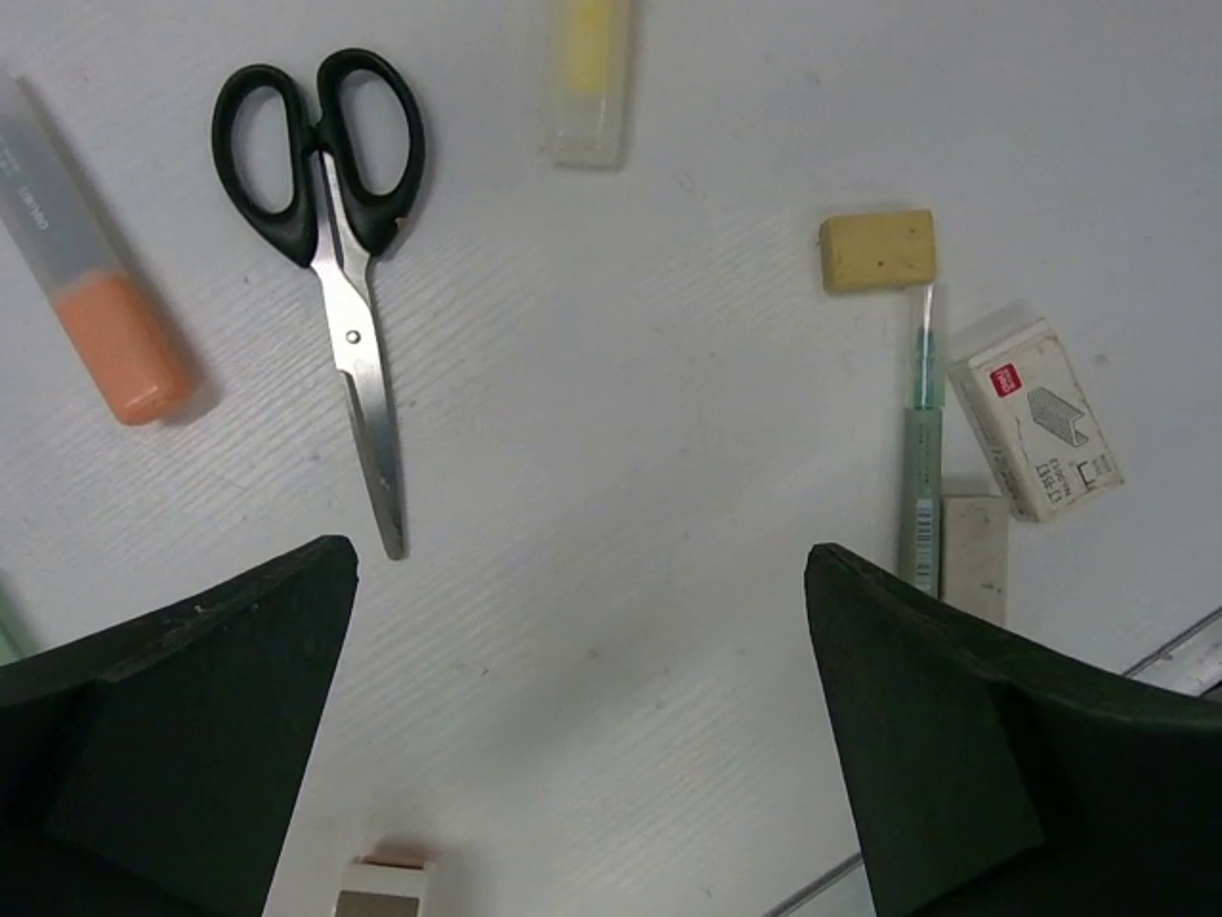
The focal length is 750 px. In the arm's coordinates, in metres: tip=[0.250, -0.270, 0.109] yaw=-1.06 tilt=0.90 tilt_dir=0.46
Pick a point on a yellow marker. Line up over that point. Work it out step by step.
Yellow marker: pixel (587, 77)
Where the gripper would land: (569, 526)
Gap right in the picture: about 0.005 m
Gap up in the picture: about 0.137 m
Picture right, in the arm's axes = (cos(yaw), sin(yaw)) = (cos(-1.06), sin(-1.06)) = (0.489, -0.872)
Picture up, in the arm's axes = (-sin(yaw), cos(yaw)) = (0.872, 0.489)
Move = gap right * picture right + gap up * picture up = 0.005 * (0.489, -0.872) + 0.137 * (0.872, 0.489) = (0.122, 0.063) m
Target = tip + move = (0.250, -0.270) + (0.122, 0.063) = (0.372, -0.207) m
Length of the move = sqrt(0.122^2 + 0.063^2) = 0.137 m
Already lined up (within 0.02 m)? 0.137 >= 0.02, so no
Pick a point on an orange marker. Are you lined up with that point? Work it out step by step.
Orange marker: pixel (117, 329)
Where the gripper would land: (569, 526)
Gap right in the picture: about -0.135 m
Gap up in the picture: about 0.058 m
Picture right, in the arm's axes = (cos(yaw), sin(yaw)) = (cos(-1.06), sin(-1.06)) = (0.489, -0.872)
Picture up, in the arm's axes = (-sin(yaw), cos(yaw)) = (0.872, 0.489)
Move = gap right * picture right + gap up * picture up = -0.135 * (0.489, -0.872) + 0.058 * (0.872, 0.489) = (-0.015, 0.146) m
Target = tip + move = (0.250, -0.270) + (-0.015, 0.146) = (0.235, -0.124) m
Length of the move = sqrt((-0.015)^2 + 0.146^2) = 0.147 m
Lined up (within 0.02 m)? 0.147 >= 0.02, so no
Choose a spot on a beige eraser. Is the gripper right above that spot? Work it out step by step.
Beige eraser: pixel (871, 249)
Where the gripper would land: (569, 526)
Gap right in the picture: about 0.092 m
Gap up in the picture: about 0.087 m
Picture right, in the arm's axes = (cos(yaw), sin(yaw)) = (cos(-1.06), sin(-1.06)) = (0.489, -0.872)
Picture up, in the arm's axes = (-sin(yaw), cos(yaw)) = (0.872, 0.489)
Move = gap right * picture right + gap up * picture up = 0.092 * (0.489, -0.872) + 0.087 * (0.872, 0.489) = (0.121, -0.038) m
Target = tip + move = (0.250, -0.270) + (0.121, -0.038) = (0.371, -0.308) m
Length of the move = sqrt(0.121^2 + (-0.038)^2) = 0.127 m
Lined up (within 0.02 m)? 0.127 >= 0.02, so no
